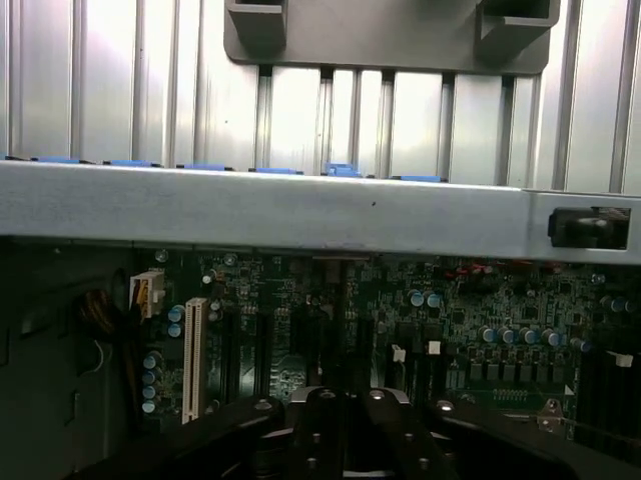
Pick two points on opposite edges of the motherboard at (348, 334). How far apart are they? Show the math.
Real size ≈ 30.1 cm
Opposite edges: (146, 340), (624, 326)
Apparent size = sqrt((624 - 146)^2 + (340 - 326)^2) = 478 px
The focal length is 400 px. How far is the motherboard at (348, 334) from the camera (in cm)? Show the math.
Depth = focal length * real size / apparent size = 400 * 30.1 / 478 = 25.2 cm
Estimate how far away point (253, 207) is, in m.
0.089
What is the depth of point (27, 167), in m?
0.087
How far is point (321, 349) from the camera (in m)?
0.242
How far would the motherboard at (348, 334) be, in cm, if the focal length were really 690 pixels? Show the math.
Depth = focal length * real size / apparent size = 690 * 30.1 / 478 = 43.4 cm
